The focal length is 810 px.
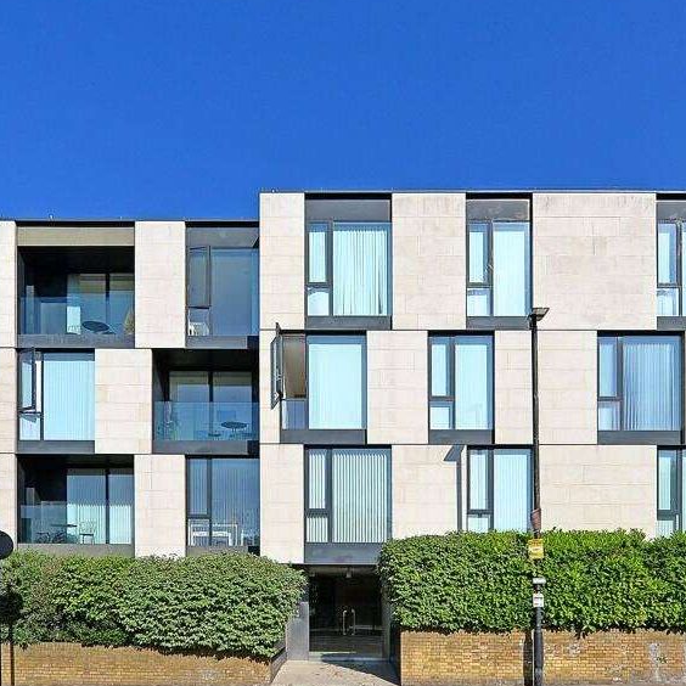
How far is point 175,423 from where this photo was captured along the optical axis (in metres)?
20.2

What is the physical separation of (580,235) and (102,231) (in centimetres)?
1179

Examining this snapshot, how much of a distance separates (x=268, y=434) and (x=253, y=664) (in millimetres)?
5745

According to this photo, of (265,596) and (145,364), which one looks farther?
(145,364)

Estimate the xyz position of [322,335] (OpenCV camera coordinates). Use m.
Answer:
(-0.49, -0.19, 19.61)

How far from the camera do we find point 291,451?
19263 mm

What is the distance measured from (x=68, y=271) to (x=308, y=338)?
7500mm

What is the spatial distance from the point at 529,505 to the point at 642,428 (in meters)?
3.23

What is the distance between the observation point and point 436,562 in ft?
49.7

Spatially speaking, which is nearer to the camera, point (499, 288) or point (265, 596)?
point (265, 596)

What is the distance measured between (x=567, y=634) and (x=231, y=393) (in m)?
10.7

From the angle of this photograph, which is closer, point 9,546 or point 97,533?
point 9,546

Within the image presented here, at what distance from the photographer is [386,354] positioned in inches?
765

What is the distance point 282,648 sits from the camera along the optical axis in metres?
17.5

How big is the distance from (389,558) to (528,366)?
6.31 meters

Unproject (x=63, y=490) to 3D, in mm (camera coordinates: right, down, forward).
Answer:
(-7375, 3905, 21262)

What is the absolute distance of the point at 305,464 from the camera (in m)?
19.3

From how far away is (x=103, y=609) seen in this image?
1477cm

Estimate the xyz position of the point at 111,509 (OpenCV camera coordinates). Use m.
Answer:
(-5.88, 4.21, 20.42)

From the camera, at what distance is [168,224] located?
20196 millimetres

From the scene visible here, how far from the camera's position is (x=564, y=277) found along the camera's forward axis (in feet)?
64.1
